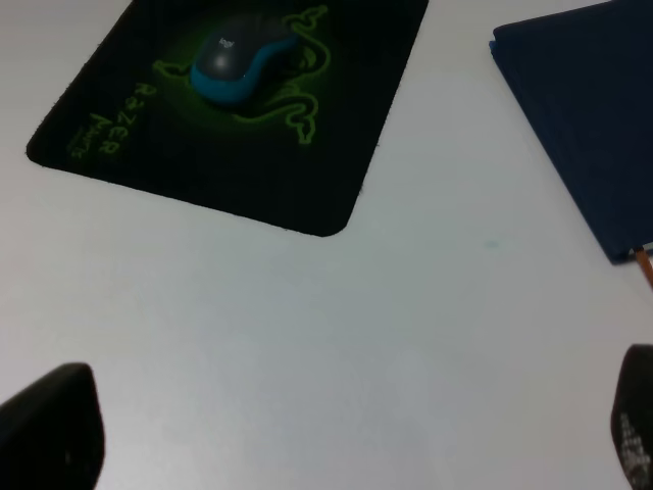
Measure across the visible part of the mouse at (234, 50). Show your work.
Physical span ~ 4.8 cm
Edge pixels: (213, 31), (260, 74)
Span in the image = sqrt((260 - 213)**2 + (74 - 31)**2) = 64 px
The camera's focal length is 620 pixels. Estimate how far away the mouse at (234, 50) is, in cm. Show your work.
Depth = focal length * physical span / span in the image = 620 * 4.8 / 64 = 46.5 cm
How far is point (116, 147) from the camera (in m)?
0.455
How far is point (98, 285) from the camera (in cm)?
39.9
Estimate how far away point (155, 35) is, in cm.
51.7
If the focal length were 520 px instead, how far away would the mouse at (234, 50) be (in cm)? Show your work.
Depth = focal length * physical span / span in the image = 520 * 4.8 / 64 = 39.0 cm
